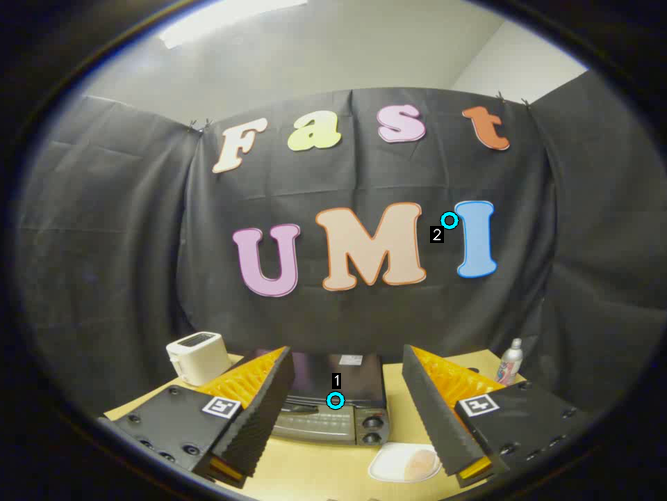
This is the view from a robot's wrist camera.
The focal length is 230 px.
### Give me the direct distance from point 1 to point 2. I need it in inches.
27.3 inches.

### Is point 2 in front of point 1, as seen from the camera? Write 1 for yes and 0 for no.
0

